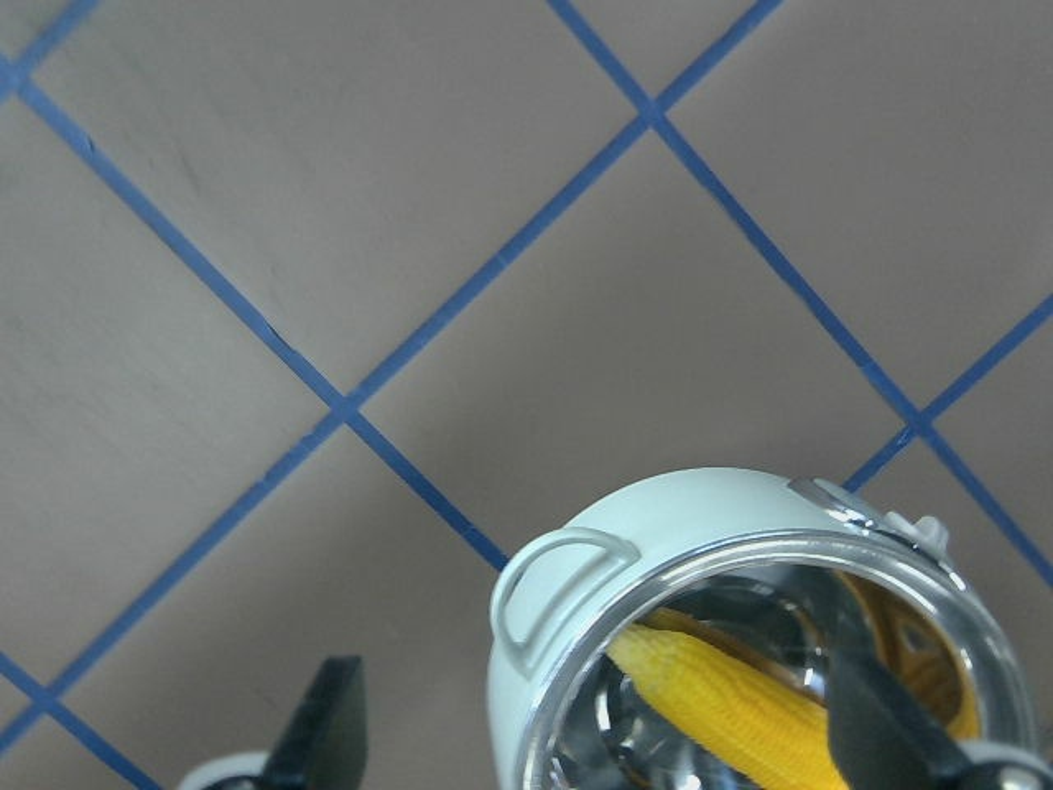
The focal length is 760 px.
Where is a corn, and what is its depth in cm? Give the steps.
Position in the image: (741, 715)
Edge pixels: (708, 749), (756, 670)
Size in pixels = sqrt((756 - 708)^2 + (749 - 670)^2) = 92 px
Physical size ≈ 4.4 cm
Depth = focal length * physical size / size in pixels = 760 * 4.4 / 92 = 36.3 cm
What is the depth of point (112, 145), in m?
0.40
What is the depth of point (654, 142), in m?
0.42
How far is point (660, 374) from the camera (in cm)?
43.8
